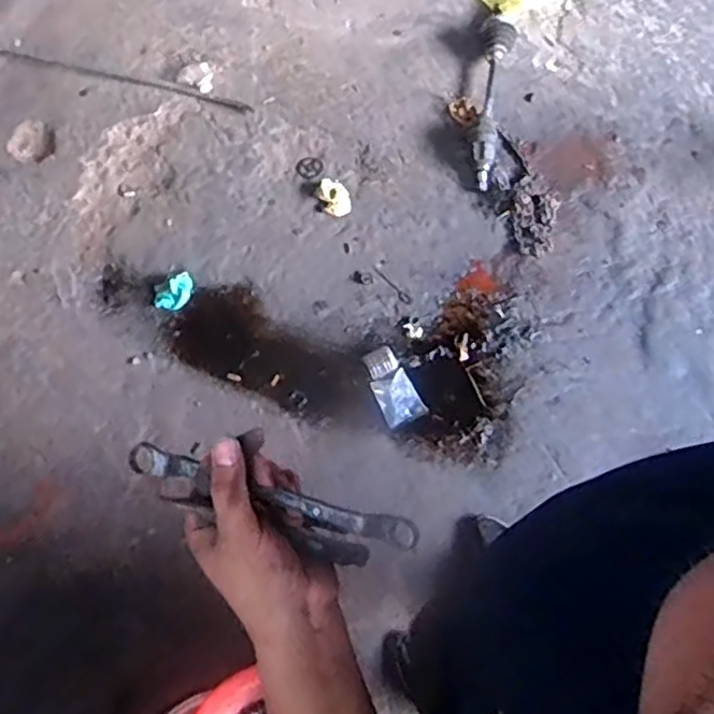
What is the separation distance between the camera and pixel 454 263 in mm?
1823

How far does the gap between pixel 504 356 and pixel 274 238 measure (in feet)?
2.190

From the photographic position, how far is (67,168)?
190.7cm

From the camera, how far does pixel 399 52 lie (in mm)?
1981

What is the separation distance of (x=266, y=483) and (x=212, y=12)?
1.939 m

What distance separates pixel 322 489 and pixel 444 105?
1.079 meters

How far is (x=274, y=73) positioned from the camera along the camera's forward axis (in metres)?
1.964

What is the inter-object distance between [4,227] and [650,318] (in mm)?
1678

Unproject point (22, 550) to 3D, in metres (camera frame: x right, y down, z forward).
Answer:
(-0.756, 0.436, 1.599)

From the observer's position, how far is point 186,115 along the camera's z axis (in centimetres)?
194.7

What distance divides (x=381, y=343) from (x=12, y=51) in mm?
1355

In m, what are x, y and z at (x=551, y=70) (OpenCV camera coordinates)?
(0.535, -0.789, 1.951)

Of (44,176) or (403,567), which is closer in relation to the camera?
(403,567)

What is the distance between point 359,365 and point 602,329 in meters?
0.600

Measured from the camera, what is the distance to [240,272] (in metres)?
1.808

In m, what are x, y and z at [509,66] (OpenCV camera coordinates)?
(0.418, -0.800, 1.948)

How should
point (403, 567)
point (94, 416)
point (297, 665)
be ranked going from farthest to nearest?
point (94, 416), point (403, 567), point (297, 665)

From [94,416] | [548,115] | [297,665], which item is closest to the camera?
[297,665]

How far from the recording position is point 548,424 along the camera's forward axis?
1657 mm

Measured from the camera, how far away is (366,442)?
5.495ft

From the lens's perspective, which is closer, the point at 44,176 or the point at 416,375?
the point at 416,375

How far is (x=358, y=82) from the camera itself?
1958 mm
